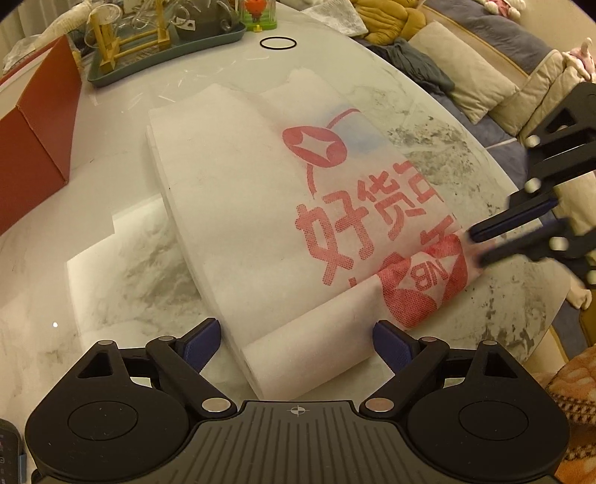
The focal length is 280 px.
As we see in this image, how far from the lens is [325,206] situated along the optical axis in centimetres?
18.7

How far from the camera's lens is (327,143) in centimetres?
21.4

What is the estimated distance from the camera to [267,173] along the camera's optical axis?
0.193 metres

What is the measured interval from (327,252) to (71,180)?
0.798ft

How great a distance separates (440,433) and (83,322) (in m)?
0.203

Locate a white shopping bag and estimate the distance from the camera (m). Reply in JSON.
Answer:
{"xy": [238, 208], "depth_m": 0.179}

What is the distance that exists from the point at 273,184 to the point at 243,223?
0.122 feet

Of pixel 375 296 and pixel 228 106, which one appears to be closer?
pixel 375 296

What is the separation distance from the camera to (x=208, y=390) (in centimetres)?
6.7

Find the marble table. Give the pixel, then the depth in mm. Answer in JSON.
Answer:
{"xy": [111, 260], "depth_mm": 164}

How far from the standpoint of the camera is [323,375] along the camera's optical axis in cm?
13.9

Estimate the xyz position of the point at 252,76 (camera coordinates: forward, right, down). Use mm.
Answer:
(266, -51, -209)

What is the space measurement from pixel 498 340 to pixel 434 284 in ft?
0.280

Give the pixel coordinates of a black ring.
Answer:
[278,43]

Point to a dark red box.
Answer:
(29, 156)

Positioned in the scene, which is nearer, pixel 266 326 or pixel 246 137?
pixel 266 326

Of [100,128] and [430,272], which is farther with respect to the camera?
[100,128]

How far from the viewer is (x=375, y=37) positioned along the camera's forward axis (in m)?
0.975

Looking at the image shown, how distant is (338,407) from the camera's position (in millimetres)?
63

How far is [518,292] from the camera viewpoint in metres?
0.181

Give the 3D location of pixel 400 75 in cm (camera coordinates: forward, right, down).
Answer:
(30.1, 14.1, -25.1)
